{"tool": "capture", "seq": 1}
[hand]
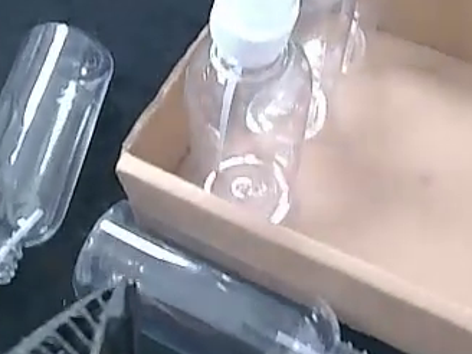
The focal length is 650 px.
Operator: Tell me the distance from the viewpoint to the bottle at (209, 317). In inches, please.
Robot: Its depth is about 9.6 in.
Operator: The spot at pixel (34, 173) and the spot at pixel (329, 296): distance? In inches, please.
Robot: approx 5.1 in
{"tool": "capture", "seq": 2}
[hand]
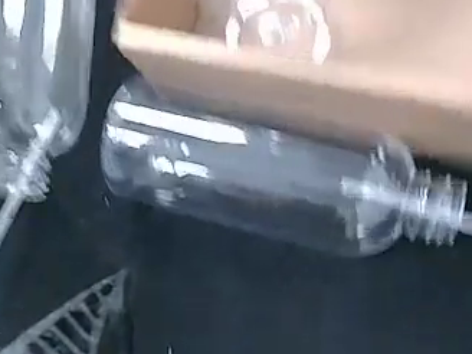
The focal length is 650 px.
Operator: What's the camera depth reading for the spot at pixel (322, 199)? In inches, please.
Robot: The depth is 8.3 in.
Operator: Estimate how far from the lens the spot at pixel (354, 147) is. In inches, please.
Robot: I'd estimate 8.4 in.
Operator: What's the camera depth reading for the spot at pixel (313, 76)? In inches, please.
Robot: Depth: 7.4 in.
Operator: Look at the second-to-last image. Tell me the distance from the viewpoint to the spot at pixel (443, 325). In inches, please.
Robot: That's 8.4 in.
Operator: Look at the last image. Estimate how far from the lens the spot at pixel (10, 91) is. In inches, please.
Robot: I'd estimate 9.3 in.
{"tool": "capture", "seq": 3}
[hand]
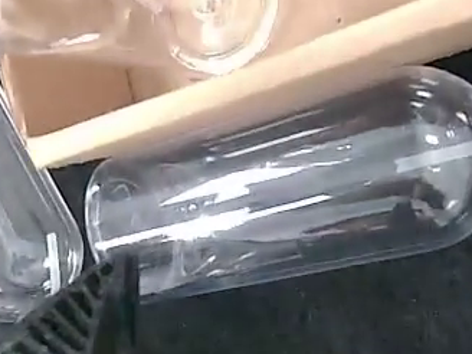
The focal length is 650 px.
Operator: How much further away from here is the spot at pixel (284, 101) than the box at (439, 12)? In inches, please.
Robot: by 1.3 in
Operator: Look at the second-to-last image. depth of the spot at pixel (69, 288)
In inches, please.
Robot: Looks like 9.6 in.
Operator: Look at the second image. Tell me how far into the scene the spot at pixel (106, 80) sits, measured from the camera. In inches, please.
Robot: 10.3 in, roughly.
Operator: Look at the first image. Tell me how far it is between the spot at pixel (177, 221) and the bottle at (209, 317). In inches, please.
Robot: 1.5 in
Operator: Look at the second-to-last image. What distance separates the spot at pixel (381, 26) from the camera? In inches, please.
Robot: Depth: 9.5 in.
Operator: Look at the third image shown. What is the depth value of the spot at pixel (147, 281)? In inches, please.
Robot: The camera is 7.3 in from the spot at pixel (147, 281).
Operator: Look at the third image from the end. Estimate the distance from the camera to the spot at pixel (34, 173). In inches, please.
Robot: Its depth is about 10.6 in.
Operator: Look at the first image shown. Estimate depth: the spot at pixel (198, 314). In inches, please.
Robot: That's 9.7 in.
